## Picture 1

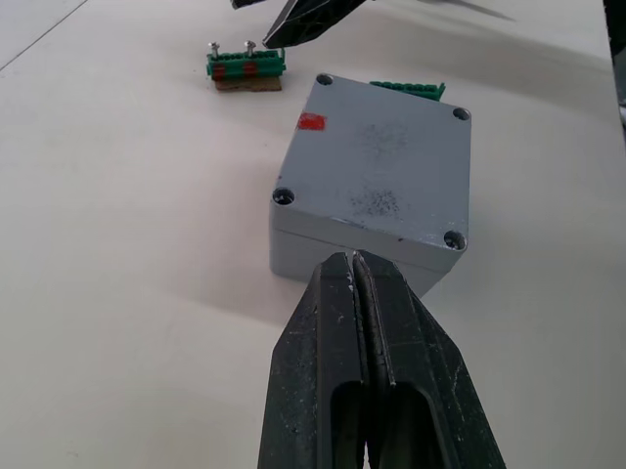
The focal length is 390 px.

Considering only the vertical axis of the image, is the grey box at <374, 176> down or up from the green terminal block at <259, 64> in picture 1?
down
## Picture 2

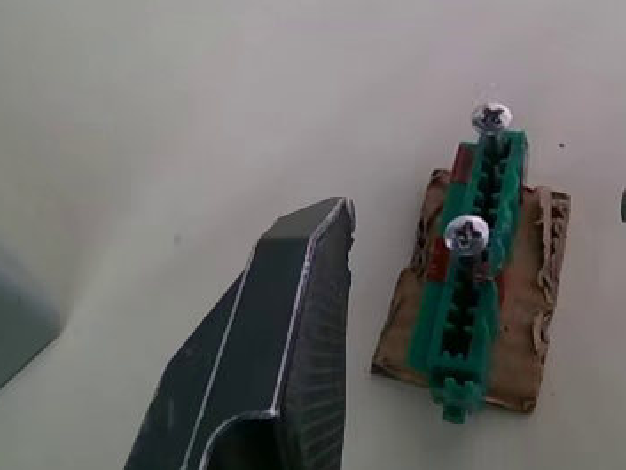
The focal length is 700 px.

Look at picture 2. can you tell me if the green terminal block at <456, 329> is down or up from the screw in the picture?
down
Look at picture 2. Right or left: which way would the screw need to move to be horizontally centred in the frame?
left
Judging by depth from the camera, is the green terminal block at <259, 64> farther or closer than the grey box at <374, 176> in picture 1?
farther
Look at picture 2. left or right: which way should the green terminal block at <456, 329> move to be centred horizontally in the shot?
left
